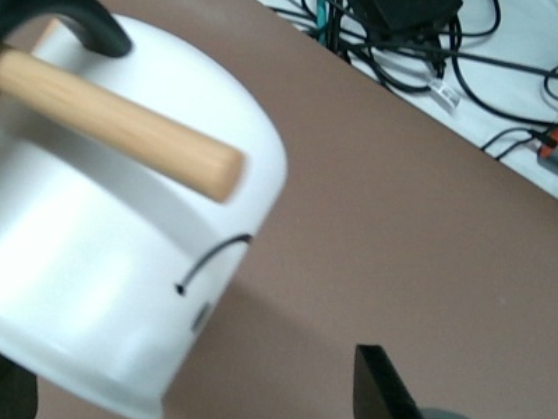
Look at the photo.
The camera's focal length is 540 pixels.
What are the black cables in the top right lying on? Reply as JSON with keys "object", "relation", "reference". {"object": "black cables", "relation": "on", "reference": "white surface"}
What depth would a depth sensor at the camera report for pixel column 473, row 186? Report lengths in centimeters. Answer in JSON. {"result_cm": 48.0}
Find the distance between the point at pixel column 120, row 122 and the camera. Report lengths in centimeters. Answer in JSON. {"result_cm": 8.9}
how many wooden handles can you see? There is one wooden handle.
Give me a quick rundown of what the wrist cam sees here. A white kettle-like container with a light wooden handle fills the left side, over a plain brown surface. A tangle of mostly black cables lies on a white surface at the top right. Dark gripper parts show at the bottom edge.
